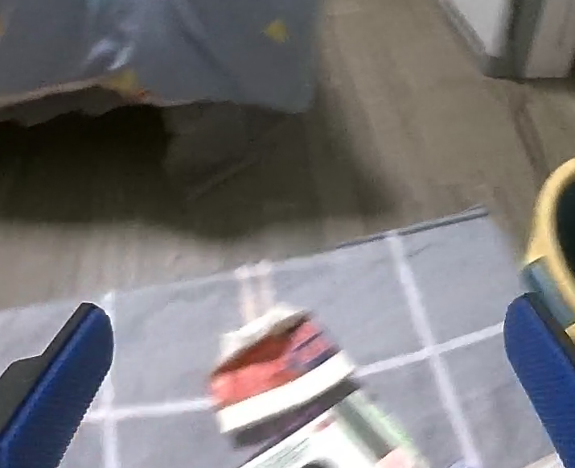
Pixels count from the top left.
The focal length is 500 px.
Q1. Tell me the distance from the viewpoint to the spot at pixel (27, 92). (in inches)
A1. 24.0

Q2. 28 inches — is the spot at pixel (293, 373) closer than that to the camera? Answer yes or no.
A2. Yes

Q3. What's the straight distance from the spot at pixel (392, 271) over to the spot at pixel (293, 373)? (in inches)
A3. 4.9

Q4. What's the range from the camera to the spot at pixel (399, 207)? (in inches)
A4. 29.9

